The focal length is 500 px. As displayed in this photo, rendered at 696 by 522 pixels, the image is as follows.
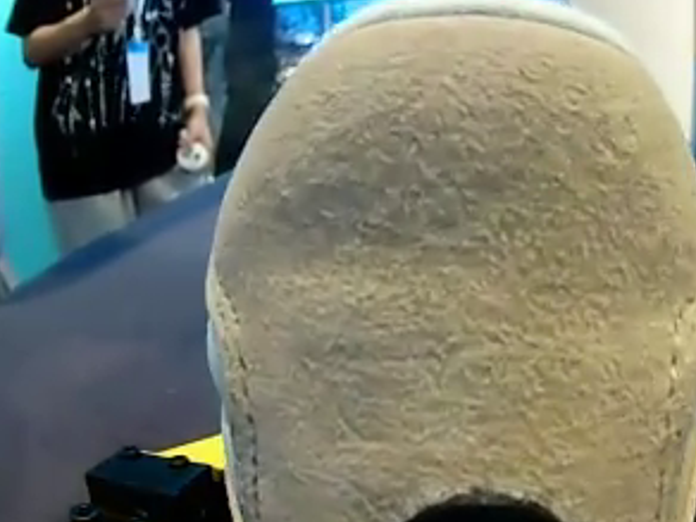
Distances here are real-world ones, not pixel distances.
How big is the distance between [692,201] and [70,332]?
11.96 inches

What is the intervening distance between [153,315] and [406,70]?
0.855 feet

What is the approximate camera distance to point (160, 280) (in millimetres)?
329

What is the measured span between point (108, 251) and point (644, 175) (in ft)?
1.407

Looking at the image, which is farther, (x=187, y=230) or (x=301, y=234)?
(x=187, y=230)

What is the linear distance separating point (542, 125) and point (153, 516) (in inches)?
3.28

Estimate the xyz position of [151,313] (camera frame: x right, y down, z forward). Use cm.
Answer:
(-11.7, 3.0, 28.0)

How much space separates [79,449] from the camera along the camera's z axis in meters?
0.169

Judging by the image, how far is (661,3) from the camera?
1.547 metres

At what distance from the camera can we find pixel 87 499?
143 millimetres

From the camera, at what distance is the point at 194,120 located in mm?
1196

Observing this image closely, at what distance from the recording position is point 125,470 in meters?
0.082

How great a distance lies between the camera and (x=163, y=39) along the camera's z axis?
3.546 ft

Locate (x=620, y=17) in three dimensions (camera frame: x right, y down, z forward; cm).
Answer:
(101.2, -96.1, 156.8)

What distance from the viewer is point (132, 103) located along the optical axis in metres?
1.032

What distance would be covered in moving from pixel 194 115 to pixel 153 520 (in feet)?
4.088

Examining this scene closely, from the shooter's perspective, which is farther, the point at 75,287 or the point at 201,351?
the point at 75,287

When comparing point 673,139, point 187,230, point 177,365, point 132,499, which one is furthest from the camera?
point 187,230

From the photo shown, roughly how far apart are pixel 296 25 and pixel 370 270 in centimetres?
235.0

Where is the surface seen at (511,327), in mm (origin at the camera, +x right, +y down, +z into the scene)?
(17, 7, 51)

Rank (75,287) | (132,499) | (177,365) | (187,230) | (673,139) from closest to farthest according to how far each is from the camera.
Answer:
(673,139), (132,499), (177,365), (75,287), (187,230)

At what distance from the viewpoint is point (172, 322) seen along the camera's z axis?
0.876 ft

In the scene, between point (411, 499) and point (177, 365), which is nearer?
point (411, 499)
